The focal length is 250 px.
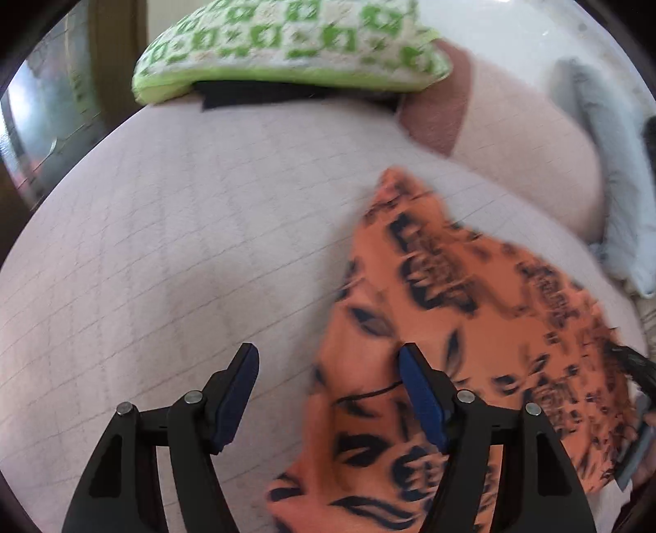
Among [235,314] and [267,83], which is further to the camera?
[267,83]

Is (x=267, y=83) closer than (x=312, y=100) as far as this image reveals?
Yes

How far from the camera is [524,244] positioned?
0.227 meters

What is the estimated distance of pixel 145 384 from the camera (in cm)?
10.8

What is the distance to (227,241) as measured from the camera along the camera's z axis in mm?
168

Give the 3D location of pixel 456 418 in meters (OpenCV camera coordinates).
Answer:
(0.042, 0.044, 0.065)

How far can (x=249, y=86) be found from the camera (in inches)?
9.87

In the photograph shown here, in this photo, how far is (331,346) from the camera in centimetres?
12.1

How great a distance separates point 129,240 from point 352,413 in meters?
0.204

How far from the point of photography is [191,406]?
66 mm

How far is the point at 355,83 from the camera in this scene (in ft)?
0.762

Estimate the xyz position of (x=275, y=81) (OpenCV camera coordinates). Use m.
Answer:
(-0.065, -0.251, 0.238)

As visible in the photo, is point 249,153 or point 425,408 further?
point 249,153

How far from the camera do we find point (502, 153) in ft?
0.961

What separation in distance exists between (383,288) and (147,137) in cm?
37.0

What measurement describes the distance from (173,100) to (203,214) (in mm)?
360

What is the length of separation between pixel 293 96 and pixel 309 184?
0.603ft

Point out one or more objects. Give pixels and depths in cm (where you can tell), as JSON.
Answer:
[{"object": "pink bolster", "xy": [521, 151], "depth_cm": 28.0}, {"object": "orange floral garment", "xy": [459, 340], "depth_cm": 13.6}, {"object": "quilted bed", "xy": [183, 255], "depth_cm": 15.7}, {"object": "green checked pillow", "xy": [295, 45]}]
